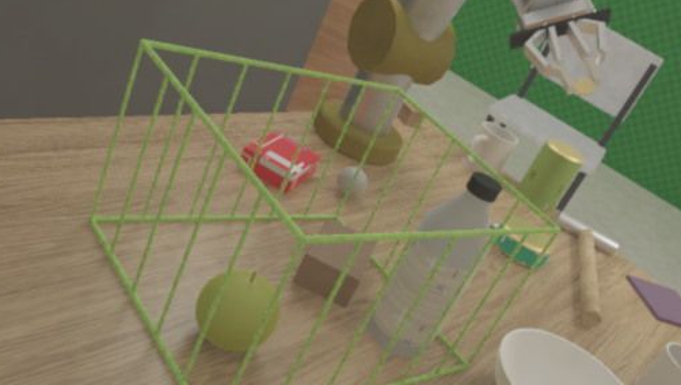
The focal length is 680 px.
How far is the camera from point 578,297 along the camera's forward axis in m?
0.93

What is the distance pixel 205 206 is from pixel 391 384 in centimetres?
24.0

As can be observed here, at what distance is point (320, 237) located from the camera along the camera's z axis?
1.361 feet

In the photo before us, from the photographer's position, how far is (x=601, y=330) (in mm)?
870

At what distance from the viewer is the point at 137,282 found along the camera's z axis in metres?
0.57

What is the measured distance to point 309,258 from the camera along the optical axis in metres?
0.67

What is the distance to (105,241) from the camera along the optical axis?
616 mm

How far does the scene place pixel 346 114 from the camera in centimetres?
102.1

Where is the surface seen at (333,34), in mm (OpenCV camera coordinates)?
(-19, -450, 1992)

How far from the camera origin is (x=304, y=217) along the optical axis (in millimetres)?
796

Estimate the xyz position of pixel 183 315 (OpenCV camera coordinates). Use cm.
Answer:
(-13.1, 10.4, 58.3)

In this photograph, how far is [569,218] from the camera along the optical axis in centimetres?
110.9

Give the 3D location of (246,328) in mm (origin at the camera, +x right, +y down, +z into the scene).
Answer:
(-73, 106, 535)
